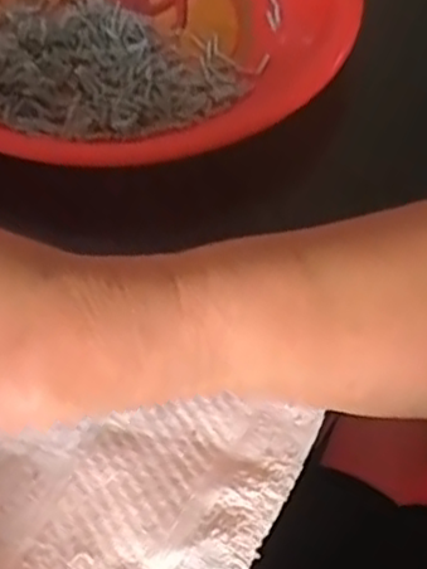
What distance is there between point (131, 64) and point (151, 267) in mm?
189

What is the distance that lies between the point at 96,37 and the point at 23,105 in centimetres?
5.0

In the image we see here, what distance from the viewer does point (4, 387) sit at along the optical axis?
0.204m

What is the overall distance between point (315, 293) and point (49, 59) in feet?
0.699

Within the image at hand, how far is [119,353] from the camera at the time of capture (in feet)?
0.724

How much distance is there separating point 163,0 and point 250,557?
0.967ft

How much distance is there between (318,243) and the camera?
269mm

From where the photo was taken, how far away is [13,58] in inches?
15.38

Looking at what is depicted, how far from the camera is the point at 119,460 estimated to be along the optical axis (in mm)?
284

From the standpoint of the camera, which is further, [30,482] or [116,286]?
[30,482]

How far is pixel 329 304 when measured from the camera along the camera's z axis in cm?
25.7

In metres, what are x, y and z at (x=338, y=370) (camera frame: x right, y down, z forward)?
(0.040, 0.028, 0.267)

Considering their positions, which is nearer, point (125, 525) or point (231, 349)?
point (231, 349)

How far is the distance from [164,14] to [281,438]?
241mm

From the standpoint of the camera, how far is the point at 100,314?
219 mm

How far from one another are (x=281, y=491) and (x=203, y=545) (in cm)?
3.6

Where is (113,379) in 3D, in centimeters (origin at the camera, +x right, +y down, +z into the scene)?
(-2.7, 2.6, 22.1)

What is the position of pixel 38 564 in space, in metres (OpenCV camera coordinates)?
(-0.059, 0.093, 0.262)

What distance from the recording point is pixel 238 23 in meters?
0.438

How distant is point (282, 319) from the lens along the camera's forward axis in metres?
0.248
